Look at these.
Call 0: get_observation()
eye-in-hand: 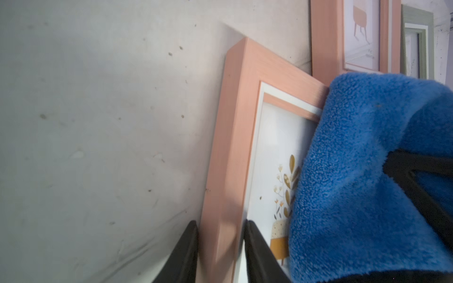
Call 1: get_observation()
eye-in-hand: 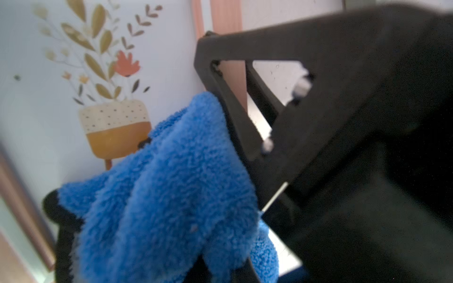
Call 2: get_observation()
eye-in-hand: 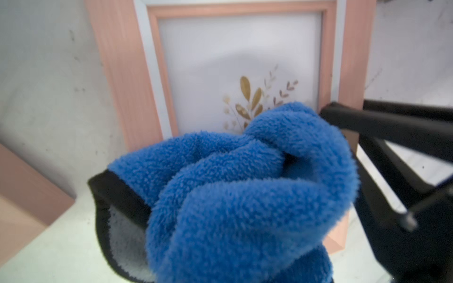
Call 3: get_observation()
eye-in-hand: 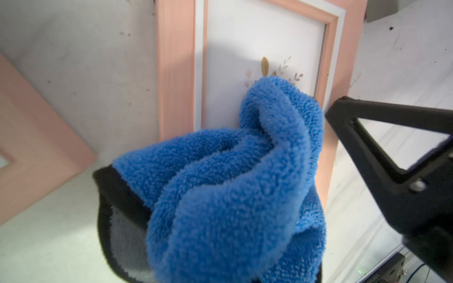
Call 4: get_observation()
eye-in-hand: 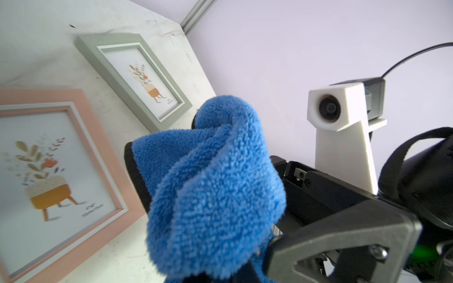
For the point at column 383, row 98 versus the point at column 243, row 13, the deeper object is the point at column 243, row 13.
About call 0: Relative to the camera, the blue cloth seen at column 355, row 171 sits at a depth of 121 mm.
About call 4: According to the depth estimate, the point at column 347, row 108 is 123 mm from the camera.
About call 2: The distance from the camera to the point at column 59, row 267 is 108 mm.
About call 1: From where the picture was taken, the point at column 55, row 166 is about 84 mm away.
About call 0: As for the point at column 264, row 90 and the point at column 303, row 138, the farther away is the point at column 303, row 138.
